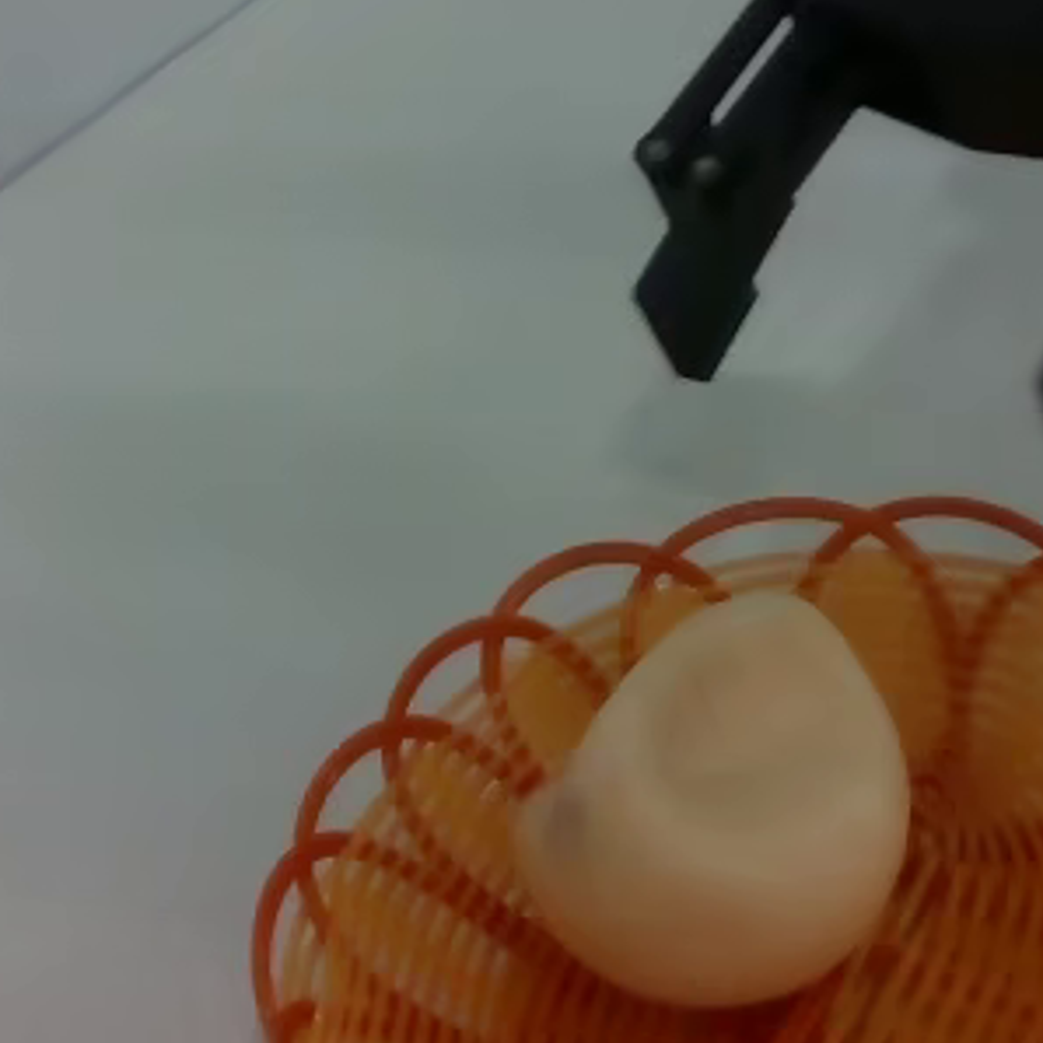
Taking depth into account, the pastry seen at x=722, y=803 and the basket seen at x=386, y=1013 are 2.1 inches apart.
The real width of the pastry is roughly 2.3 inches.
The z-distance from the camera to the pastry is 11.3 inches.
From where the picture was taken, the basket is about 11.4 inches away.
